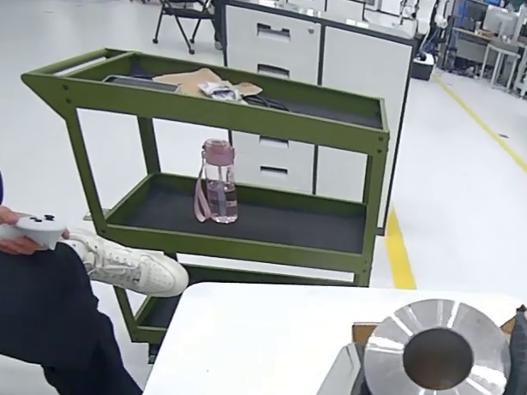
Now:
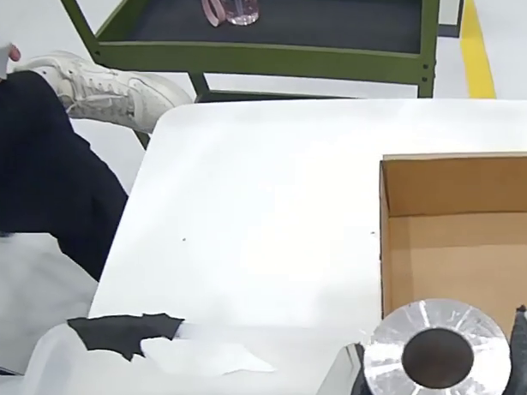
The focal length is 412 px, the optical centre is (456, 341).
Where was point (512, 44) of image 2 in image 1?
[425, 241]
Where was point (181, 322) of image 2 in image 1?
out of view
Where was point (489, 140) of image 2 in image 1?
hidden
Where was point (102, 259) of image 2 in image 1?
[82, 393]
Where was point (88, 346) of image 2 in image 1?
out of view
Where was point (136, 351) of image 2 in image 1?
out of view
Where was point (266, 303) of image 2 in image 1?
out of view
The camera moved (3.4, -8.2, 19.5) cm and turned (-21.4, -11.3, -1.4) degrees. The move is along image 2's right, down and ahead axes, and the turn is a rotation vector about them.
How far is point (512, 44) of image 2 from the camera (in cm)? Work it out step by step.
In image 1: (425, 241)
Lens distortion: too large to triangulate
Depth ~ 154.1 cm
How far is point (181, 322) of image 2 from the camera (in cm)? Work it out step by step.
In image 1: out of view, so can't triangulate
Depth ~ 22.8 cm
